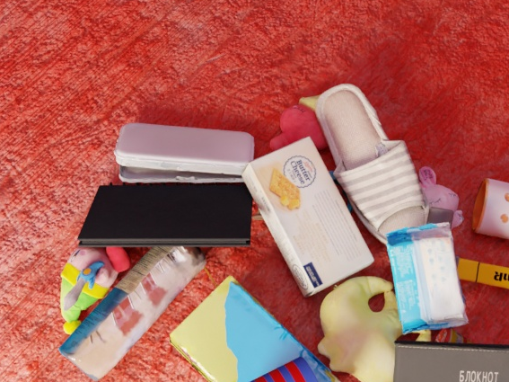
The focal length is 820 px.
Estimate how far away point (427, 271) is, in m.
1.09
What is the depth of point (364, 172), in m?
1.19
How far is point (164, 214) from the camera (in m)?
1.17
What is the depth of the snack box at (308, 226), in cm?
118.7
